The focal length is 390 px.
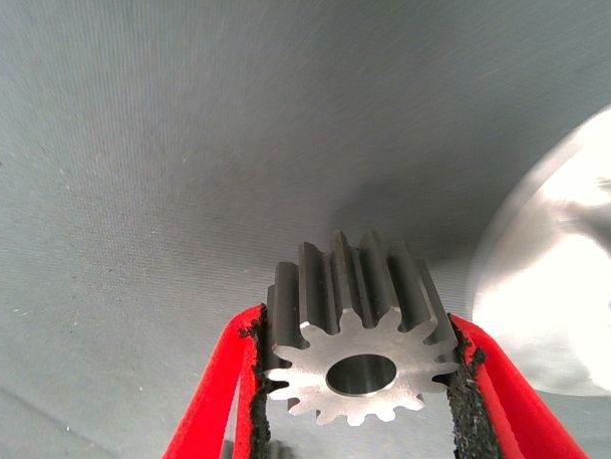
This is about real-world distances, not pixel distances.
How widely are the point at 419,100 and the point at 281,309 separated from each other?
57 mm

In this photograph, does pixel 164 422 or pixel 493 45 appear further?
pixel 164 422

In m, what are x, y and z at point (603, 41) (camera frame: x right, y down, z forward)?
(0.065, -0.041, 0.083)

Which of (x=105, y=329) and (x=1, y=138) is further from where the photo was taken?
(x=105, y=329)

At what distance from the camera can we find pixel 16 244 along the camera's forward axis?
109 mm

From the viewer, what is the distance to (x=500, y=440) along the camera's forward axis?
6.3 cm

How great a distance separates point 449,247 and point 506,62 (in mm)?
52

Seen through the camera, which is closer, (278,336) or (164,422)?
(278,336)

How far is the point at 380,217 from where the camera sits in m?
0.108

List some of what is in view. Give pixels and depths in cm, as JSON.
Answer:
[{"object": "disc", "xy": [552, 295], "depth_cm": 12.0}]

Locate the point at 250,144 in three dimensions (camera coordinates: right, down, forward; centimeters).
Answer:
(-1.3, -2.0, 9.4)

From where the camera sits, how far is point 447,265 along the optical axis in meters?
0.118

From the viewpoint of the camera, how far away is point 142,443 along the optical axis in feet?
0.566

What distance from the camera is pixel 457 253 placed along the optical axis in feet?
0.379

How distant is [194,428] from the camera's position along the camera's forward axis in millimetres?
62

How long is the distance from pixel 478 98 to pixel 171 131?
0.072 meters

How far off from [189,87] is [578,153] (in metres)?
0.094

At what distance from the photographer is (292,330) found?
78 millimetres
